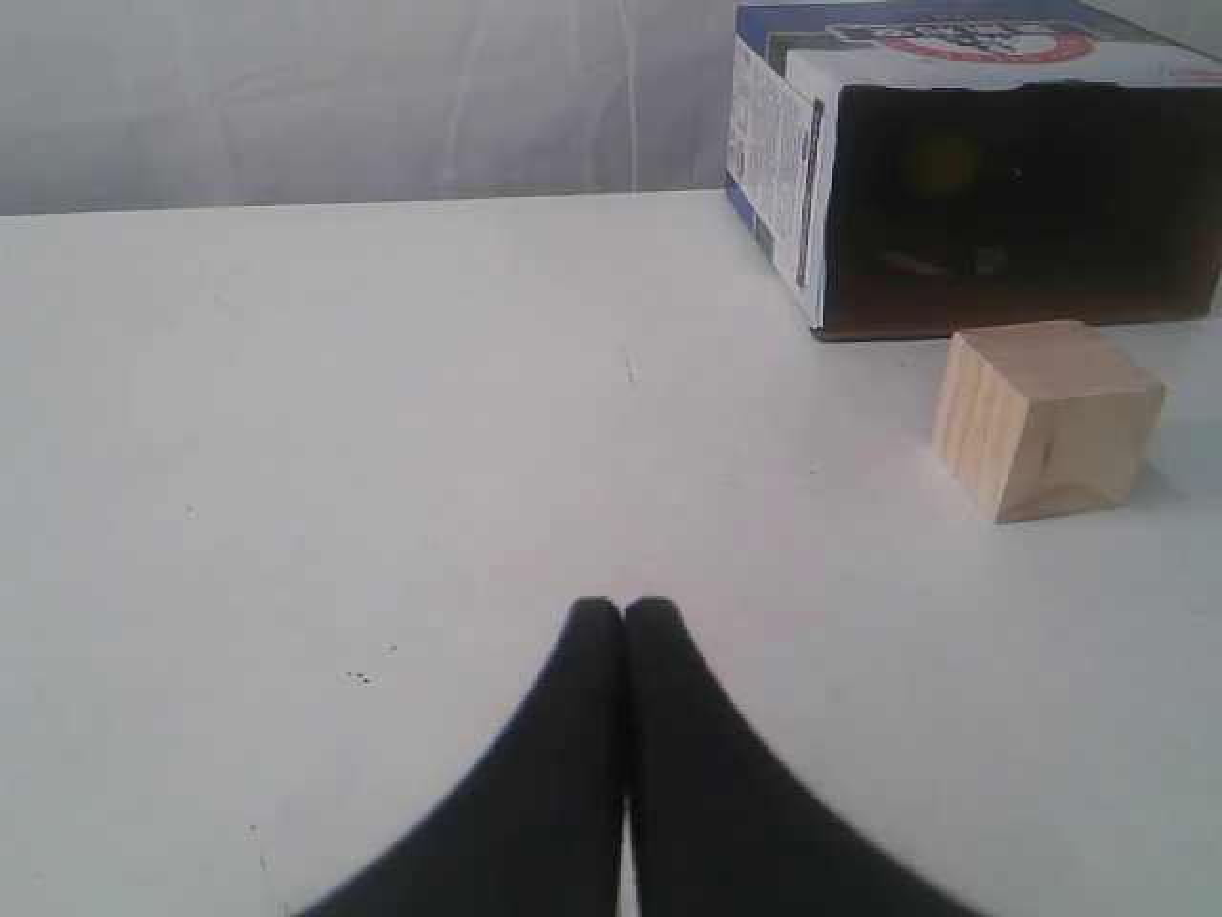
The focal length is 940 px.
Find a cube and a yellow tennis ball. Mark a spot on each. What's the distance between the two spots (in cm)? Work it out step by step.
Cube: pixel (1045, 415), depth: about 35.7 cm
Yellow tennis ball: pixel (944, 165), depth: about 45.5 cm
Offset in the image plane: about 12.0 cm
Depth offset = 45.5 - 35.7 = 9.8 cm
Total distance = sqrt(offset in the image plane^2 + depth offset^2) = sqrt(12.0^2 + 9.8^2) = 15.5 cm
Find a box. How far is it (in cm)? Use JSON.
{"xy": [993, 306], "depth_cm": 52.3}
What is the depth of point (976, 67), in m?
0.463
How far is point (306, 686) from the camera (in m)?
0.305
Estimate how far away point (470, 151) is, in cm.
69.3
